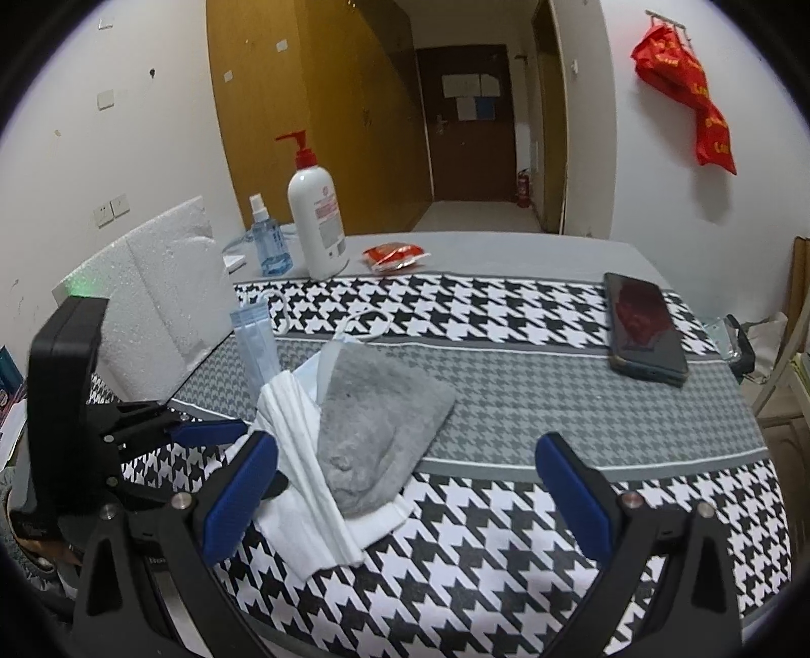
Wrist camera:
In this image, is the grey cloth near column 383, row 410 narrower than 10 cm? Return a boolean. true
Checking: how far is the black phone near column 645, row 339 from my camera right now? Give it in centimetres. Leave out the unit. 21
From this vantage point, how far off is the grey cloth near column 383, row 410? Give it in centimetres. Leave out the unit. 18
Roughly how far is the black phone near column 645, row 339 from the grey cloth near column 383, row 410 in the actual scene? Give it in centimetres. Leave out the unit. 23
